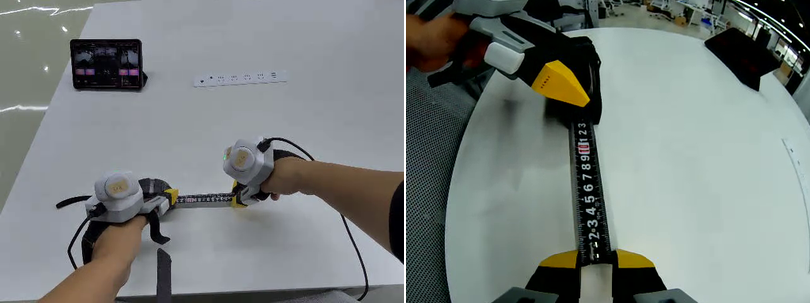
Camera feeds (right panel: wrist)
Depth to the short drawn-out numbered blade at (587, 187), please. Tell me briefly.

12.5 cm, roughly.

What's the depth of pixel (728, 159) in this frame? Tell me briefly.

About 16.8 cm.

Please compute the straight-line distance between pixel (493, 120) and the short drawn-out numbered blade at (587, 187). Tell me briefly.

About 18.3 cm, straight-line.

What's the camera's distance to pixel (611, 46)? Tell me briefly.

Depth: 30.1 cm.

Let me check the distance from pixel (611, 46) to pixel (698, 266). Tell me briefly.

That's roughly 38.2 cm.

